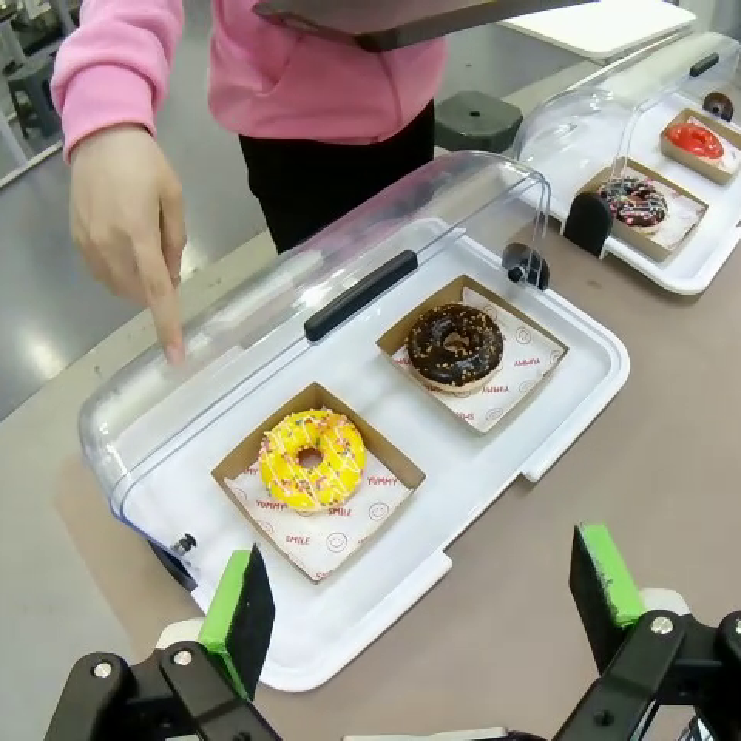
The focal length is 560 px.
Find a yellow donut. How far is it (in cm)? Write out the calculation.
Location: (309, 490)
Endpoints: (262, 467), (364, 454)
Apparent size = sqrt((364 - 262)^2 + (467 - 454)^2) = 103 px
True size ≈ 9.0 cm
Distance = focal length * true size / apparent size = 560 * 9.0 / 103 = 48.9 cm
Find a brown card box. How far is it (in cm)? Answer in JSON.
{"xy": [718, 127], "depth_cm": 75.7}
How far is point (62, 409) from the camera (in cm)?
163.4
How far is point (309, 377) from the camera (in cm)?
55.5
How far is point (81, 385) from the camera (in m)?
1.681
